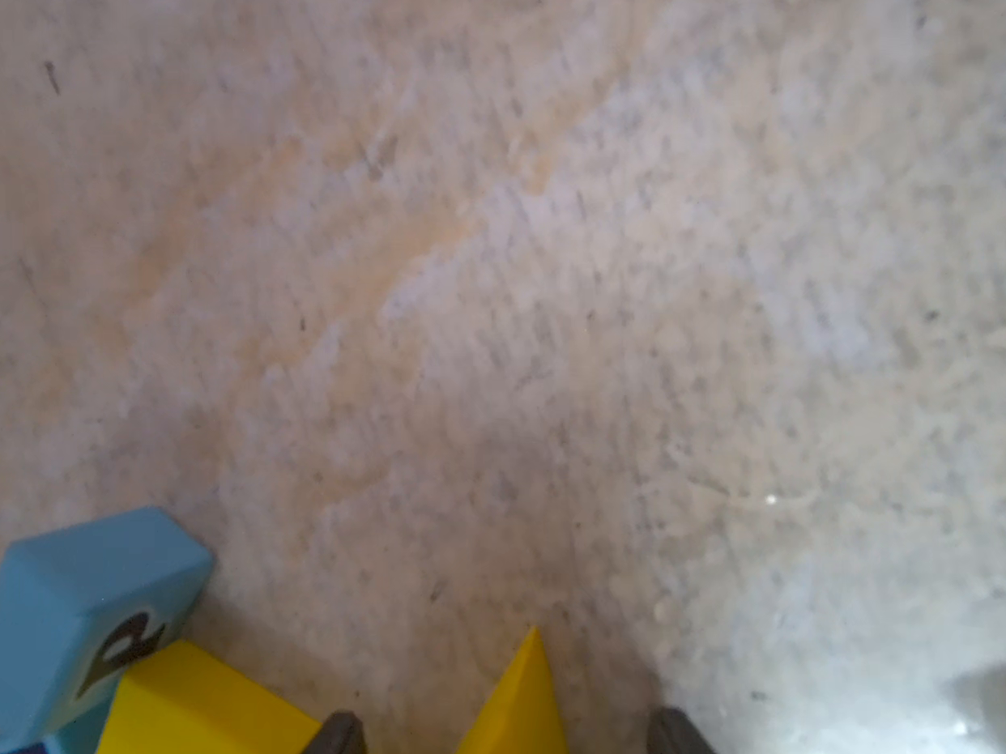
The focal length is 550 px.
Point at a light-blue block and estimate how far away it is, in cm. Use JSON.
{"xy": [95, 590], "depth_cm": 8.8}
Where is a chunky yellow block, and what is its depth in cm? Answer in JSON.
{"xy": [202, 739], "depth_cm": 9.9}
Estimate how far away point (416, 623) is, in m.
0.105
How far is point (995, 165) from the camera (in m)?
0.081
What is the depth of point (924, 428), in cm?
8.6
